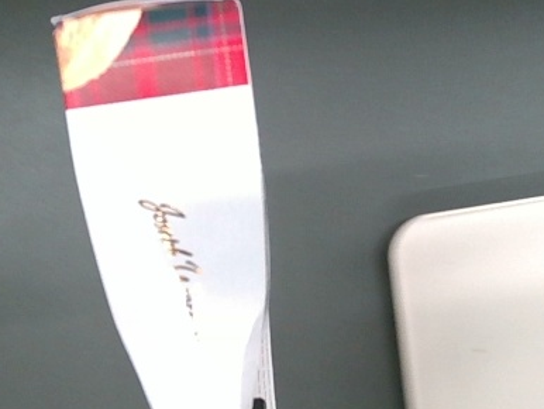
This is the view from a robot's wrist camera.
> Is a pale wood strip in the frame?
no
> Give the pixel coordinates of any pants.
not in this picture
